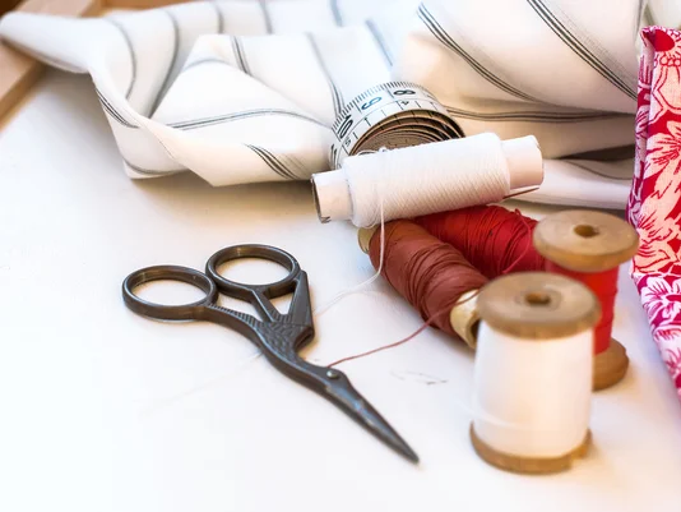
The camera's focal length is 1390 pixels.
**Question:** How far from the camera would you say the measuring tape at [390, 121] is (centimetres)?
**Answer:** 45.4

**Question:** How far from the camera would you say the spool of thread at [429, 179] is (centimetres)?
**Answer:** 42.6

**Question:** How far from the camera would you say the scissors at [268, 328] is (centimetres)?
**Answer:** 39.4

